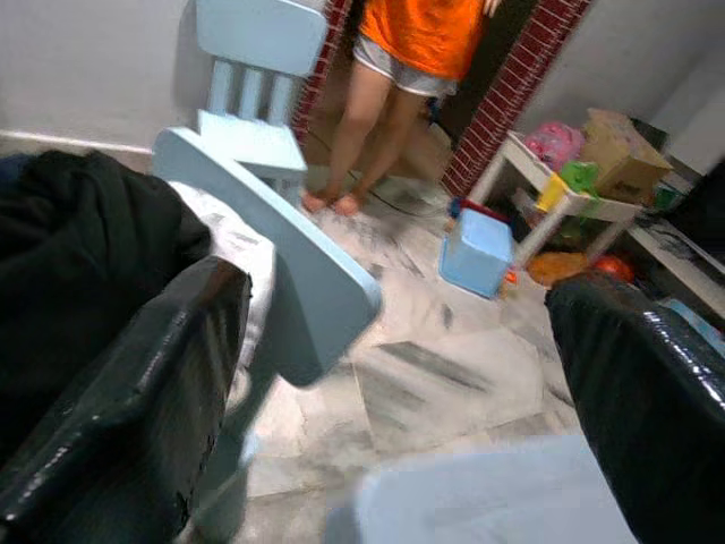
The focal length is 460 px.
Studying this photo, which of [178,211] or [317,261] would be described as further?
[317,261]

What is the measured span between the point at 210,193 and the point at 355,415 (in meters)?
0.761

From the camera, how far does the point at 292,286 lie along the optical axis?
53.1 cm

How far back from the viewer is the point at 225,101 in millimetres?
1386

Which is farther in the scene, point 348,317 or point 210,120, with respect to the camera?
point 210,120

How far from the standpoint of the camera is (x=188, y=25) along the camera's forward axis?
126.9 centimetres

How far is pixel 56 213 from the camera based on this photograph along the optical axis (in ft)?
1.087

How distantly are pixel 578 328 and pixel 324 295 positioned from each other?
1.414 feet

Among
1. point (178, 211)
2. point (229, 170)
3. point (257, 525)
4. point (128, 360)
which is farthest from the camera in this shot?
point (257, 525)

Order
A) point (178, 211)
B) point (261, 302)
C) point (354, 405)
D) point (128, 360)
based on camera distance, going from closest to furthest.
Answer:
1. point (128, 360)
2. point (178, 211)
3. point (261, 302)
4. point (354, 405)

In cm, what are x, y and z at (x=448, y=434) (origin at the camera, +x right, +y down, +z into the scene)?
(23.5, 44.5, 120.4)

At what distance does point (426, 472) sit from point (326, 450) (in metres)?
0.882

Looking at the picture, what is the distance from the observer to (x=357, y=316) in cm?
49.5

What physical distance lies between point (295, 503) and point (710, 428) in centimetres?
100.5

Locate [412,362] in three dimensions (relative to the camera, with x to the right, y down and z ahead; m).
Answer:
(0.158, 0.282, 1.345)

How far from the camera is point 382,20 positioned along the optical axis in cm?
136.6

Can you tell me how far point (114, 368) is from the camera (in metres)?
0.061

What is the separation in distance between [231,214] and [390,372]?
865 mm

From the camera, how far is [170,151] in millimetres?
585

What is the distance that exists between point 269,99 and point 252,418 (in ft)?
3.652

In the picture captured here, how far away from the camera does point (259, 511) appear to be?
897 mm

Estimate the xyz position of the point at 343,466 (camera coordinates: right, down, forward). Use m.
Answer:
(-0.035, 0.452, 1.029)

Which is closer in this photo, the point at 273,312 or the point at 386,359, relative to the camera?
the point at 273,312
